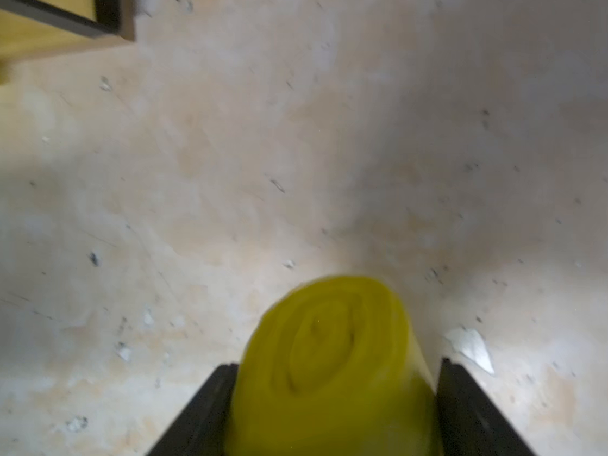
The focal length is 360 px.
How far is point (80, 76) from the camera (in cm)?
17.8
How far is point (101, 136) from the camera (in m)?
0.176
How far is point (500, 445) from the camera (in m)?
0.072
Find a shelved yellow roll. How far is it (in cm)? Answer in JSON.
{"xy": [331, 439], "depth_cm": 6.9}
